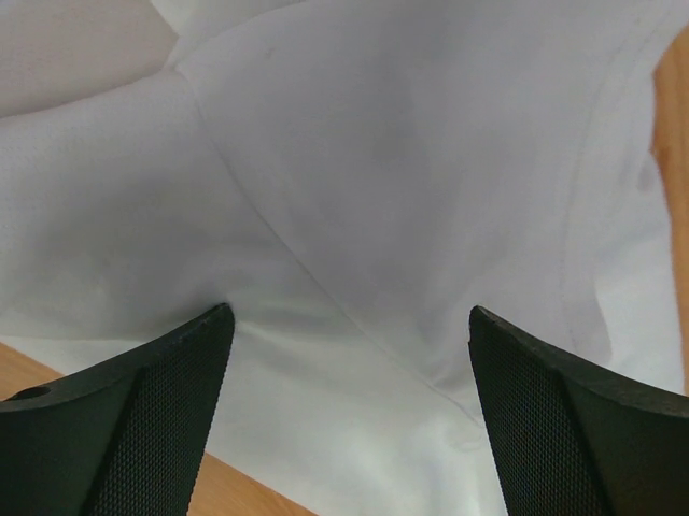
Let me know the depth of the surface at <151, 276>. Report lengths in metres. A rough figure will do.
0.14

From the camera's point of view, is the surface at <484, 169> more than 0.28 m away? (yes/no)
No.

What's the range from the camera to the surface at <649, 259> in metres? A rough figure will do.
0.21

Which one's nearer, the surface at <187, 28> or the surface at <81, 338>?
surface at <187, 28>

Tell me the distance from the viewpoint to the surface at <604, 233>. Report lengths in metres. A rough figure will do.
0.19

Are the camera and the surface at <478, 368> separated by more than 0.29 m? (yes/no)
No.

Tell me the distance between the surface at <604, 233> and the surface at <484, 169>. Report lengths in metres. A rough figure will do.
0.08

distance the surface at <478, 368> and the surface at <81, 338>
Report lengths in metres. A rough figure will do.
0.13

